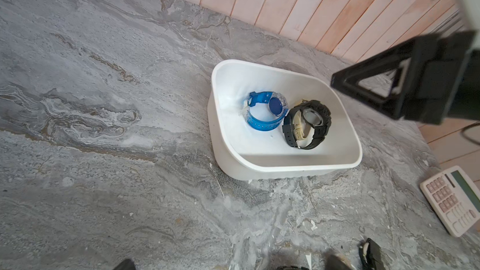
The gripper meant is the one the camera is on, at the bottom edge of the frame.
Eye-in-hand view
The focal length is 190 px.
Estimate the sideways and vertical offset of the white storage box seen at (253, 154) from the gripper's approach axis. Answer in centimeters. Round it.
The gripper should go 4 centimeters to the right and 4 centimeters down.
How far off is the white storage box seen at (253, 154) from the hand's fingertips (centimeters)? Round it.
The gap is 21 centimeters.
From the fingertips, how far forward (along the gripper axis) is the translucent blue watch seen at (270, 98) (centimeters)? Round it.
Looks like 27 centimeters.
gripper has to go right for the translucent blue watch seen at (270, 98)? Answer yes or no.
Yes.
